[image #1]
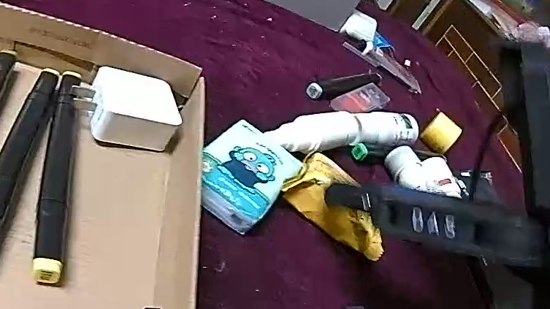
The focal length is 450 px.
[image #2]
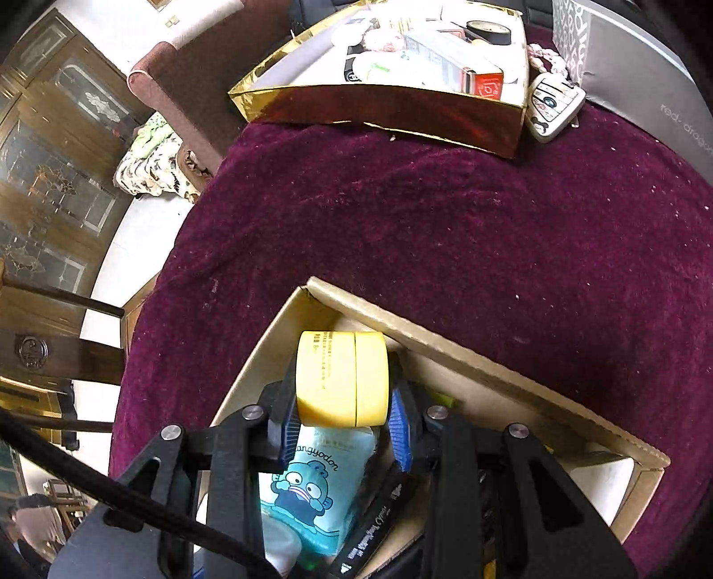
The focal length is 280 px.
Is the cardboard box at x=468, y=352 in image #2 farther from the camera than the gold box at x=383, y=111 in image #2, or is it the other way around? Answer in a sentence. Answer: Of the cardboard box at x=468, y=352 in image #2 and the gold box at x=383, y=111 in image #2, the one farther from the camera is the gold box.
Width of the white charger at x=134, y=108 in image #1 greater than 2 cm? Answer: Yep
